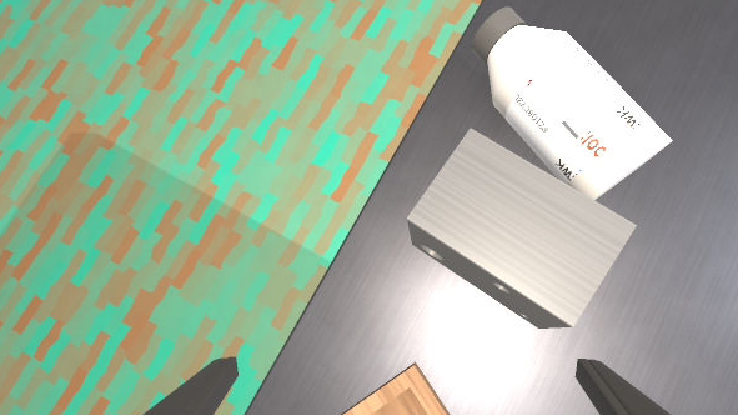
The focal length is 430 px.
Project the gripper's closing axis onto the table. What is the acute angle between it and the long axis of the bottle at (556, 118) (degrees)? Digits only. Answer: 54
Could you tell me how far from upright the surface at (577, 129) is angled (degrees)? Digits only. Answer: 56
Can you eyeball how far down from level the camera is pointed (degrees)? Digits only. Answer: 71
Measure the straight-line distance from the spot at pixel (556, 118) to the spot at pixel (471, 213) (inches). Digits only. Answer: 2.8
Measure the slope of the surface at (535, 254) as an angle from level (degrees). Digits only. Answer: 0
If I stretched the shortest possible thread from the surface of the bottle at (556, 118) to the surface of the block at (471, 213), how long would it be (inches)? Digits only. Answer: 0.4
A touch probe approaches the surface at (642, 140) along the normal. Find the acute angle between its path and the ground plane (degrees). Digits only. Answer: 84
